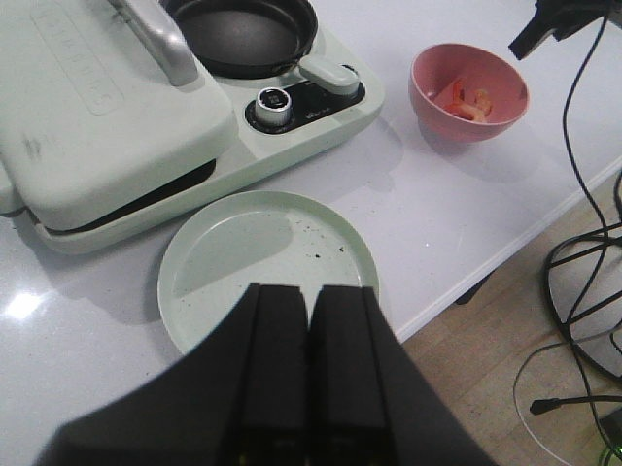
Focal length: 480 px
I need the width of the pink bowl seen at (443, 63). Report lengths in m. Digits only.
0.135
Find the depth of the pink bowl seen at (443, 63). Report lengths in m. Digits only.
0.572
